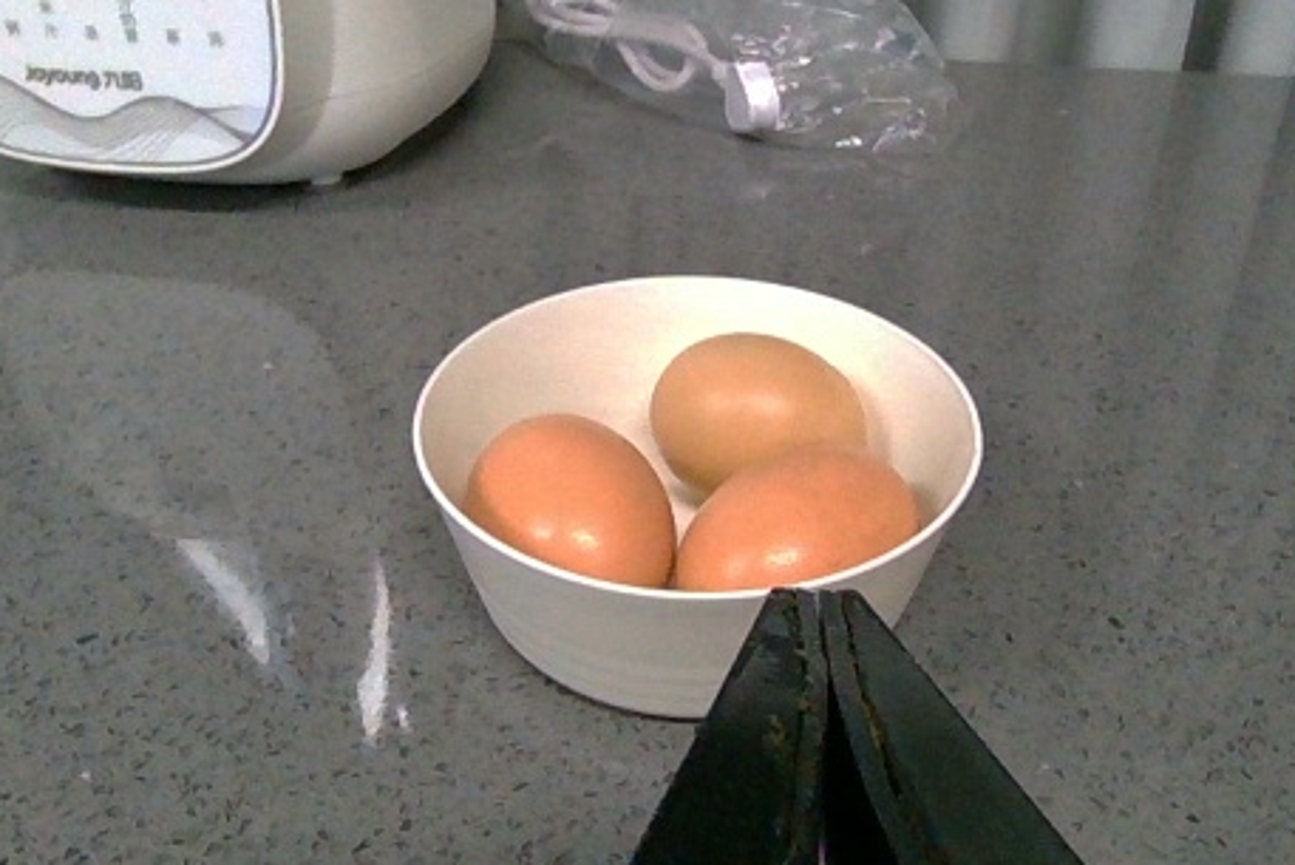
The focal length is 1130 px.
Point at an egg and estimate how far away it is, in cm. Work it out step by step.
Pixel: (565, 489)
Endpoints: (477, 460), (673, 526)
Size in pixels = sqrt((673 - 477)^2 + (526 - 460)^2) = 207 px
Physical size: about 4.3 cm
Distance from the camera = focal length * physical size / size in pixels = 1130 * 4.3 / 207 = 23.5 cm
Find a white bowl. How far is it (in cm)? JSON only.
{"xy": [585, 353], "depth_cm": 28.0}
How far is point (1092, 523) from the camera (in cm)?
28.2
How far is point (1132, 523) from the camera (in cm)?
28.2
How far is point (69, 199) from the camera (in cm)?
44.0
